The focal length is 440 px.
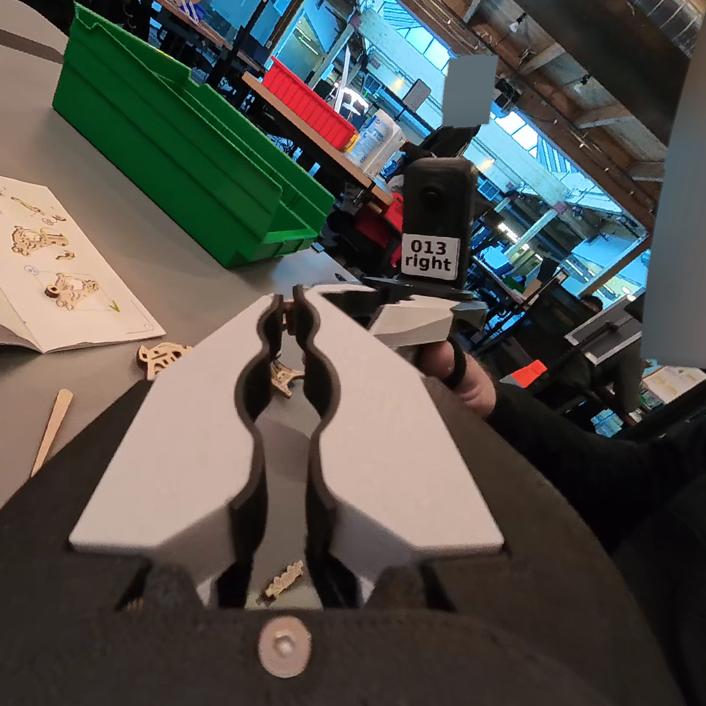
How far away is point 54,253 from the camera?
0.862 feet

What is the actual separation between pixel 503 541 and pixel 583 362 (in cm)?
235.2

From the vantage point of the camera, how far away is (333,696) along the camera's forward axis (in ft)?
0.15

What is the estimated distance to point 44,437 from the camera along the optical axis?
17.5cm

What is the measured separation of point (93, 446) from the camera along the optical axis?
0.07 meters

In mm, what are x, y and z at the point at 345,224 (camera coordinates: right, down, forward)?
(-60, -703, 2394)

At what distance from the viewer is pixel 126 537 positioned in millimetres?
61

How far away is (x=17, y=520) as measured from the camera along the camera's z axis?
60 millimetres

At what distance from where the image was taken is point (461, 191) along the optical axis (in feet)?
0.94

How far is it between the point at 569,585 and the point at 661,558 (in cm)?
26.6

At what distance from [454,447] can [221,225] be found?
1.315ft

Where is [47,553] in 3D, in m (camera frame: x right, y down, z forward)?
(-0.043, 0.028, 0.057)

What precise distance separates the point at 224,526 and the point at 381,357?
0.05 metres

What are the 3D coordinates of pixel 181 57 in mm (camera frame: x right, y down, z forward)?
(-1552, -2652, 3692)

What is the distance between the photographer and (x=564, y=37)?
150.01 inches

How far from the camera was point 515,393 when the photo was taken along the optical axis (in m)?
0.37

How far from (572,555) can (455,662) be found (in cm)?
2.6

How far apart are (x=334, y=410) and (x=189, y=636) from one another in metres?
0.05
